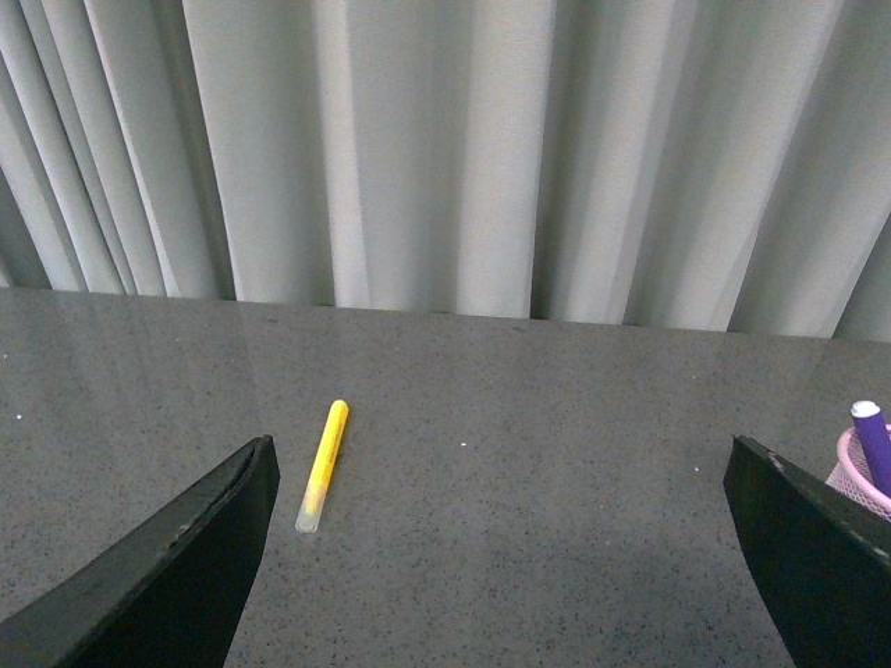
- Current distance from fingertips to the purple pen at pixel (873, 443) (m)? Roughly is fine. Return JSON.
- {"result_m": 0.35}
